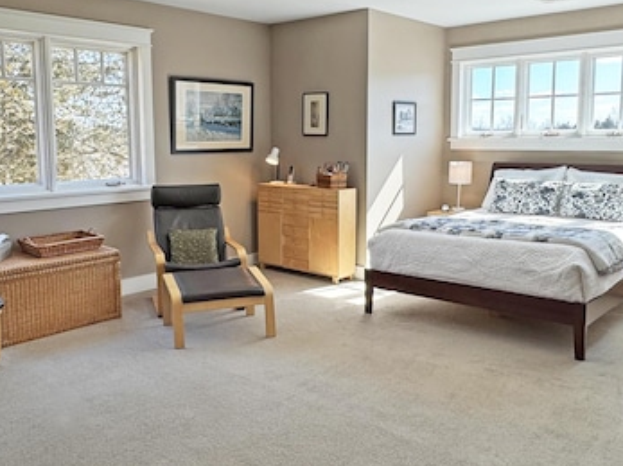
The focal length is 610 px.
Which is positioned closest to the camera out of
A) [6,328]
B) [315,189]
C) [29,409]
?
[29,409]

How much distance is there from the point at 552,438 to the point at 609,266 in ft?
5.12

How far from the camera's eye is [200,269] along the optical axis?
453cm

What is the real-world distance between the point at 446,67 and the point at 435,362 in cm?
386

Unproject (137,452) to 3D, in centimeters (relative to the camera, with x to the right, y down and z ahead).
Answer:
(-77, 96, 270)

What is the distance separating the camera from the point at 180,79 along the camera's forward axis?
5.51m

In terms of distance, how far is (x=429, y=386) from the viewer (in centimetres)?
342

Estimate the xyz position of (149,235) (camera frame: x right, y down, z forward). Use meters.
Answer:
(-1.27, 0.01, 4.73)

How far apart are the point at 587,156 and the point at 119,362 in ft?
14.9

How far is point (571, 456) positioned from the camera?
2698 millimetres

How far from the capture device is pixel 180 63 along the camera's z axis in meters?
5.51

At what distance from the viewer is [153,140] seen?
17.5 feet

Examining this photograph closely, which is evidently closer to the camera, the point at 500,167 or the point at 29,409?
the point at 29,409

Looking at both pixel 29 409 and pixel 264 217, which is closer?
pixel 29 409

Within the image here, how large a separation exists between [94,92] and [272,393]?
10.2 feet

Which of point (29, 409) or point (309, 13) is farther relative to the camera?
point (309, 13)

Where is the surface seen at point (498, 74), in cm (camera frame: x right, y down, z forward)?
(192, -165, 627)

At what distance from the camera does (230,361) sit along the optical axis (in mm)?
3772

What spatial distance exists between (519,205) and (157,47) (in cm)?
354

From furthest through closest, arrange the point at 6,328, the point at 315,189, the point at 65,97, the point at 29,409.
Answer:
1. the point at 315,189
2. the point at 65,97
3. the point at 6,328
4. the point at 29,409

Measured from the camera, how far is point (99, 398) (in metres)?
3.23

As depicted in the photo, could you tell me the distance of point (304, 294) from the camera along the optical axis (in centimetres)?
534

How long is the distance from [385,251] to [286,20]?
2841 millimetres
